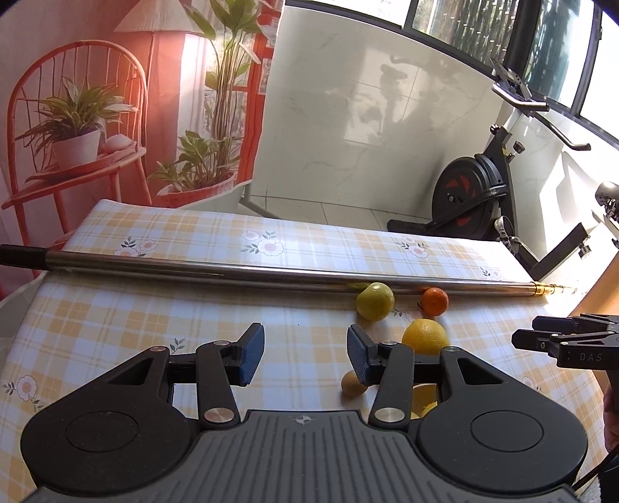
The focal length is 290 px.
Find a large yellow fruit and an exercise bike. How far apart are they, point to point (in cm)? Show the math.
Large yellow fruit: pixel (375, 303), depth: about 33.5 cm
Exercise bike: pixel (474, 203), depth: about 112.1 cm
Offset across the image: about 74.6 cm
Depth offset = 112.1 - 33.5 = 78.6 cm
Total distance = sqrt(offset across the image^2 + depth offset^2) = sqrt(74.6^2 + 78.6^2) = 108.4 cm
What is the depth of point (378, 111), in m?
1.253
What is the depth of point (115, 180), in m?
0.684
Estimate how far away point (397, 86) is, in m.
1.166
